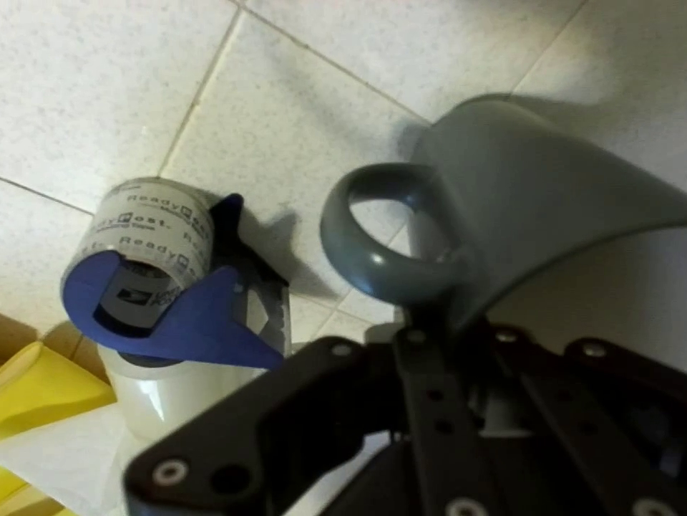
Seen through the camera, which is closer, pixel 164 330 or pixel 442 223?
pixel 442 223

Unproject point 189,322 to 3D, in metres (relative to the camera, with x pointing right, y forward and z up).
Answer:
(-0.058, 0.198, -0.024)

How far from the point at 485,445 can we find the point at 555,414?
0.01 metres

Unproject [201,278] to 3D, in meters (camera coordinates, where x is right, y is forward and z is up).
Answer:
(-0.052, 0.191, -0.007)

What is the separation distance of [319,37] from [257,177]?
2.48 inches

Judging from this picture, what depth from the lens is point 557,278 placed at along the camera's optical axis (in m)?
0.20

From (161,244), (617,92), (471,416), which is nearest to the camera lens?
(471,416)

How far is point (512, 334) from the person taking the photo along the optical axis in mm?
130

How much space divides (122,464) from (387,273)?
17.4 cm

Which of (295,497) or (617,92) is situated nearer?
(295,497)

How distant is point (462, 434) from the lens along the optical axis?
0.284 ft

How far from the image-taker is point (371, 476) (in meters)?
0.09

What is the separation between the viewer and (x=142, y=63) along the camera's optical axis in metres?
0.19

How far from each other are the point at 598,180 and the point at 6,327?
26.9 cm

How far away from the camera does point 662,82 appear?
226 millimetres

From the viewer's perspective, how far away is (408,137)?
22.4cm

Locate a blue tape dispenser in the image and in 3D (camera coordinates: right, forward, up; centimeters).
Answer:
(157,287), at (-8.2, 23.0, -1.3)

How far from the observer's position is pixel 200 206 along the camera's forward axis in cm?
22.4
